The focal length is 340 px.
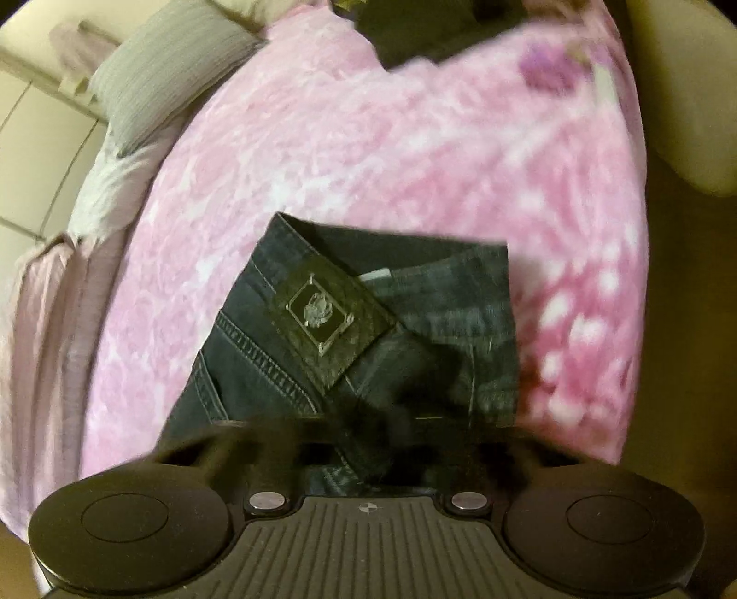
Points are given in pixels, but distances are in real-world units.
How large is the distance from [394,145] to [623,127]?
175mm

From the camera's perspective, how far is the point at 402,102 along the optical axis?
0.253m

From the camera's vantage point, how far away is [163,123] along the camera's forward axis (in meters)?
0.575

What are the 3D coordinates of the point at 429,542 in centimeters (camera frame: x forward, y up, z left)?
(4.8, -3.5, -1.0)

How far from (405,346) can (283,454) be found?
0.103 meters

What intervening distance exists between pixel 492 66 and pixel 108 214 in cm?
69.7

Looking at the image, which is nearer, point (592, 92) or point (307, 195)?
point (592, 92)

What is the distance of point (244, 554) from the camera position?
4.4 cm

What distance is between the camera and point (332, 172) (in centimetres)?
27.9

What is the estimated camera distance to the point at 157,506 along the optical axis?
50 mm

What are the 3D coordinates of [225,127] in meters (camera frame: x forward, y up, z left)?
(0.462, 0.319, 0.226)

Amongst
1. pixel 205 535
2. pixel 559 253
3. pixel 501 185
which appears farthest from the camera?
pixel 501 185

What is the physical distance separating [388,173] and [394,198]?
27 millimetres

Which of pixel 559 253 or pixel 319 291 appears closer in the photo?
pixel 559 253

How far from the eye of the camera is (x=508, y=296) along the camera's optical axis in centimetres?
14.8

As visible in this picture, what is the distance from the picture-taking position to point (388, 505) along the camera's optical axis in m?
0.058

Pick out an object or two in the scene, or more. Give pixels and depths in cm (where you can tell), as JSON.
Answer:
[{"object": "grey pillow", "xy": [166, 74], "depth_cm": 49.1}, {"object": "jeans", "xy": [286, 369]}]

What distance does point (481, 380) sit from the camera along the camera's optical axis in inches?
5.97
